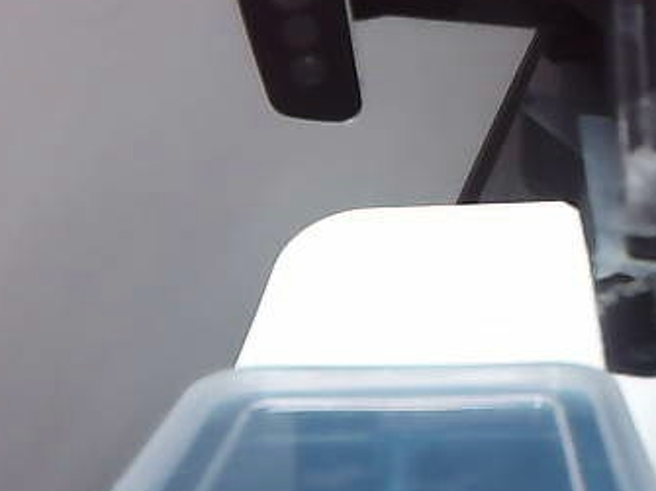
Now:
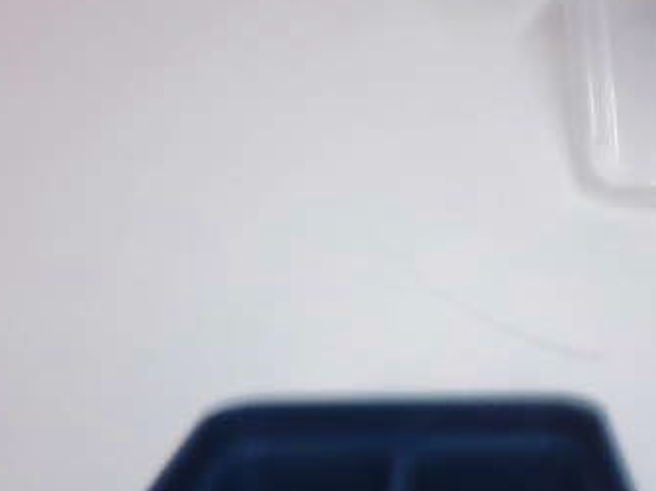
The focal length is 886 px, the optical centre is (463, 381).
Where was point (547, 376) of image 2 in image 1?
out of view
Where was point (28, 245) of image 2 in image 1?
out of view
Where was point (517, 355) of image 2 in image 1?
out of view
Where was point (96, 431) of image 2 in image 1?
out of view
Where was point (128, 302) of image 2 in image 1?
out of view
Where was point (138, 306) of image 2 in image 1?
out of view
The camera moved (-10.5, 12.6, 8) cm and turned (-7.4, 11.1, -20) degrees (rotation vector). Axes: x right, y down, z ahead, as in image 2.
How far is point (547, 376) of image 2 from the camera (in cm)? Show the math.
Same point in image 1: out of view, so can't triangulate
Depth by eye ≈ 23.0 cm
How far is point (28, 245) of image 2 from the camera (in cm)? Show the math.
Same point in image 1: out of view, so can't triangulate
Depth by eye ≈ 23.5 cm
